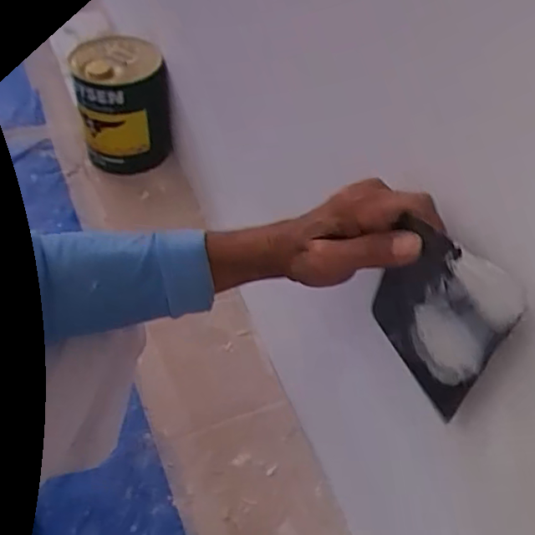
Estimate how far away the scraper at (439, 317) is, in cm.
38.5
